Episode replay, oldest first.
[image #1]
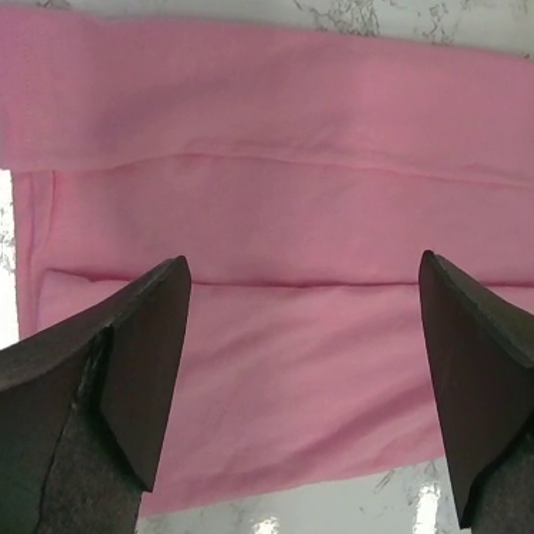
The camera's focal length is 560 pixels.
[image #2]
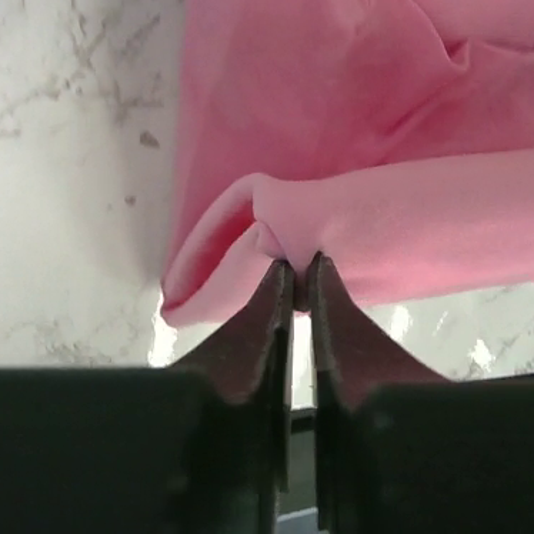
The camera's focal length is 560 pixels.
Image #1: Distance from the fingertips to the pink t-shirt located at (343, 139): 173 mm.
